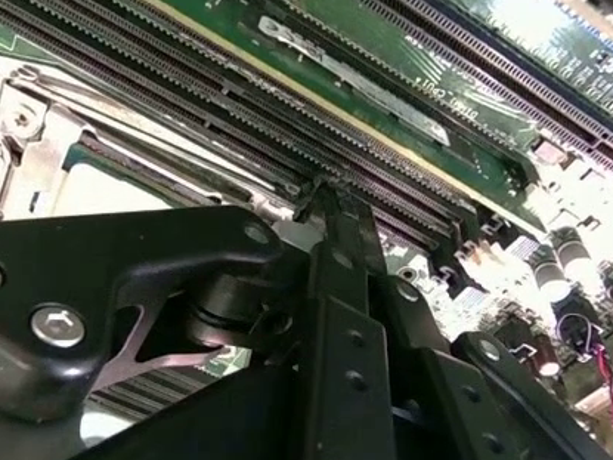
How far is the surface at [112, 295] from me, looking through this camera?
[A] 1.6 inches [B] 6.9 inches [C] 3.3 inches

[C]

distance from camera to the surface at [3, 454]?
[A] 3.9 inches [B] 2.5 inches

[B]

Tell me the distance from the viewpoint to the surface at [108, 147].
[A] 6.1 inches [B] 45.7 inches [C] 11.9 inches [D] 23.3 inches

[A]

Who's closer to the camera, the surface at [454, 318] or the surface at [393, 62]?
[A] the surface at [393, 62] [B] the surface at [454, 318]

[A]

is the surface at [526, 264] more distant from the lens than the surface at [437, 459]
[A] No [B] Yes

[B]

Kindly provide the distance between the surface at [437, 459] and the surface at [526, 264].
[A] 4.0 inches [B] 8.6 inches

[A]

